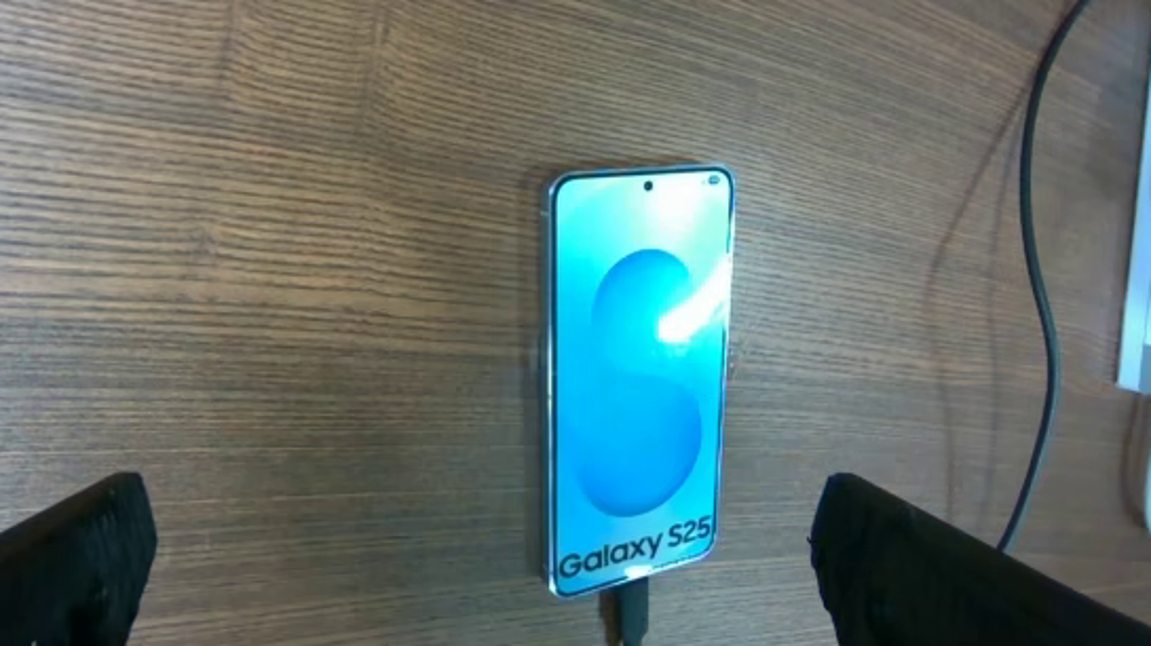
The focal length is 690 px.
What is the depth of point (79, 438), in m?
0.171
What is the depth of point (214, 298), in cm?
17.8
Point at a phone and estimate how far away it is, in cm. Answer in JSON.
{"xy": [638, 267], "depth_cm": 22.1}
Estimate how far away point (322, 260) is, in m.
0.188
